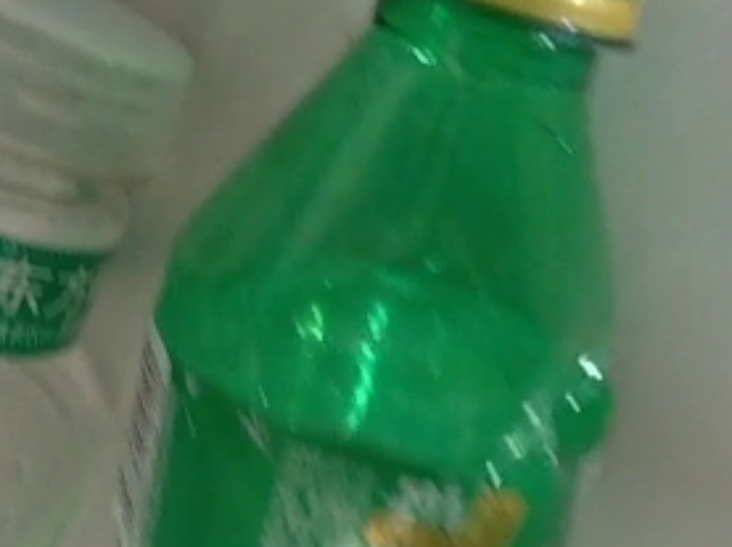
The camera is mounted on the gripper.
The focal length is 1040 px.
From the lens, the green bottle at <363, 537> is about 111 millimeters away.
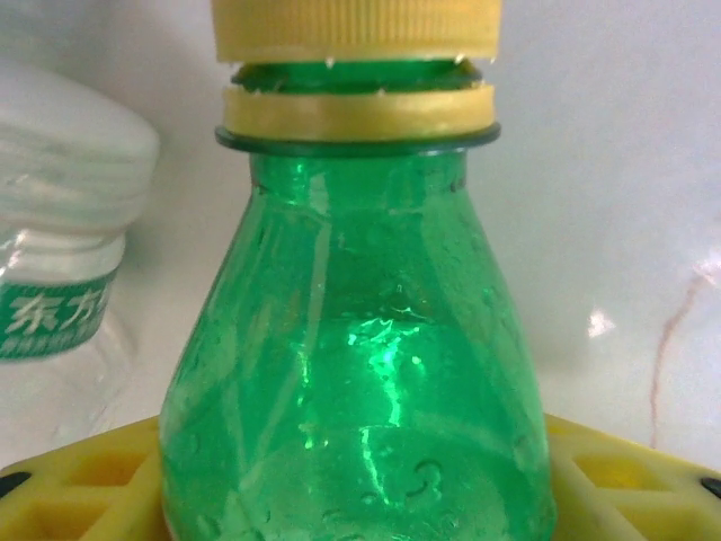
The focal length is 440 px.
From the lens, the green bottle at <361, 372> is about 57 millimeters away.
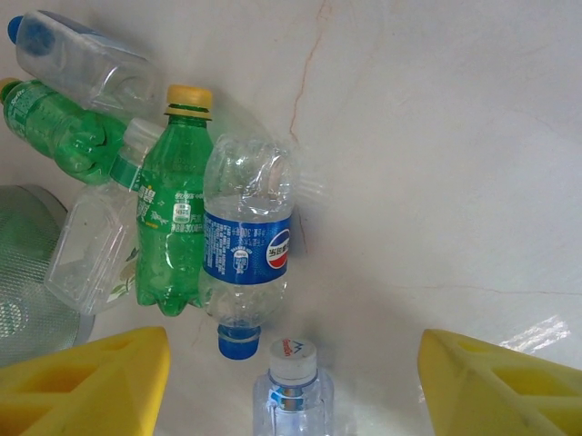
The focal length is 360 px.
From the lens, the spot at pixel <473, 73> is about 188 millimeters away.
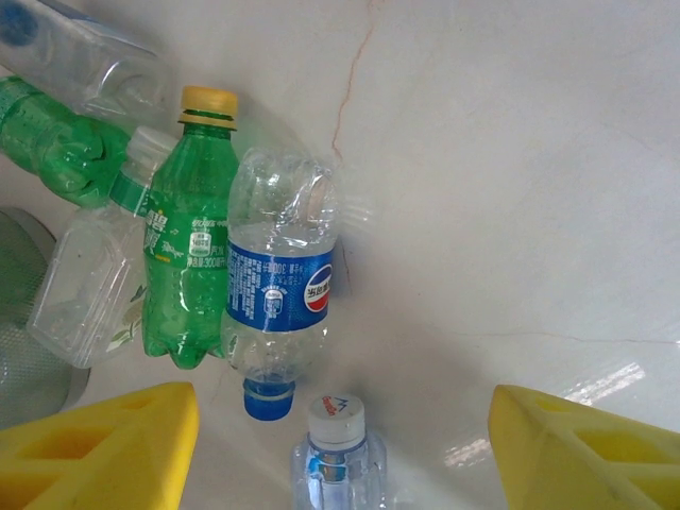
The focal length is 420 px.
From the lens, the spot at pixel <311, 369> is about 270 millimeters away.
